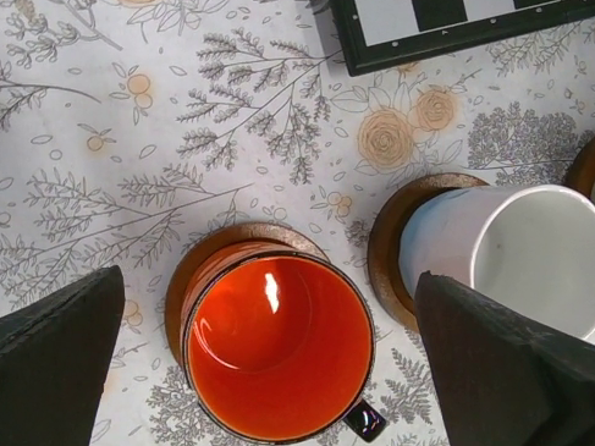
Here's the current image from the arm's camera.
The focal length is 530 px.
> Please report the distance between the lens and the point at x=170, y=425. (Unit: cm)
31.5
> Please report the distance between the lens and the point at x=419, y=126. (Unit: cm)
34.9
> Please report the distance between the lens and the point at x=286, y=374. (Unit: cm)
29.7
